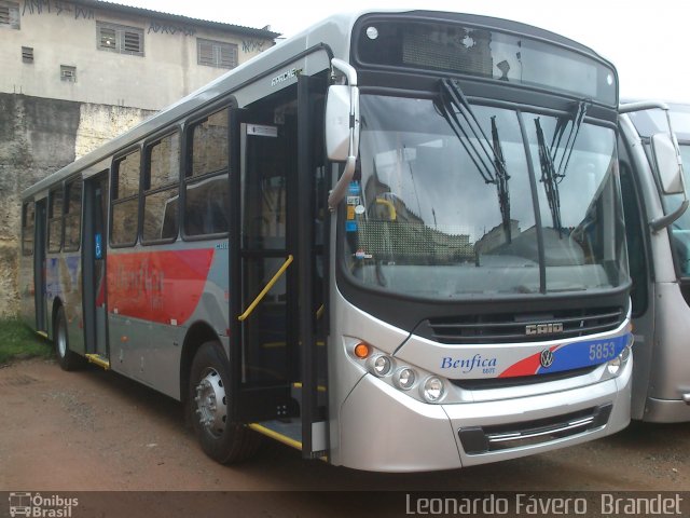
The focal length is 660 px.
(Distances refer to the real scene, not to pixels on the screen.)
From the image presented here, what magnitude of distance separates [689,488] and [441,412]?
2.44 metres

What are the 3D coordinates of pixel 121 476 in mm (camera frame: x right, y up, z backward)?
(-1742, -1692, -5141)

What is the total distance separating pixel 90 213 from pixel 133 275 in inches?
89.4

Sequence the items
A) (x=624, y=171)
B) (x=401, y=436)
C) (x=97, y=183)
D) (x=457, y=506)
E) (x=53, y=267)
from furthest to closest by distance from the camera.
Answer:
(x=53, y=267), (x=97, y=183), (x=624, y=171), (x=457, y=506), (x=401, y=436)

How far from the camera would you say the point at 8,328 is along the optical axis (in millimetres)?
12539

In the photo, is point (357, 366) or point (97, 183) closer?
point (357, 366)

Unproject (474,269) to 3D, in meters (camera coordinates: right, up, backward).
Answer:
(0.75, -0.06, -3.83)

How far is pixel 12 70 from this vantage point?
85.1 feet

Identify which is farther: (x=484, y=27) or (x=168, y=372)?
(x=168, y=372)

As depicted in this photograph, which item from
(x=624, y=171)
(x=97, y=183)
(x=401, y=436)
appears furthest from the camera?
(x=97, y=183)

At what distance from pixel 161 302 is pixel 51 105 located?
940 centimetres

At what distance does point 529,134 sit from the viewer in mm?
4125

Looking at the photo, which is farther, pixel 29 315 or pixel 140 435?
pixel 29 315

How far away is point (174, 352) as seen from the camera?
5.82 m

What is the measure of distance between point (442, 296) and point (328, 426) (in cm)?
103

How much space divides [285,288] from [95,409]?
12.4 feet

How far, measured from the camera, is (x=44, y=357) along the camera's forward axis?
10.9 meters

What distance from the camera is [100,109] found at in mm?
14289

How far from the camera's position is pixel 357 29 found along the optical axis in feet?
12.4

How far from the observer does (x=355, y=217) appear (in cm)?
374

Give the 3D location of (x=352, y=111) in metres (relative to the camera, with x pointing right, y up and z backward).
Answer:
(0.04, 0.76, -3.41)

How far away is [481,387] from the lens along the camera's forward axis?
3.77m

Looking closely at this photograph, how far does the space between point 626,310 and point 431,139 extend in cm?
188
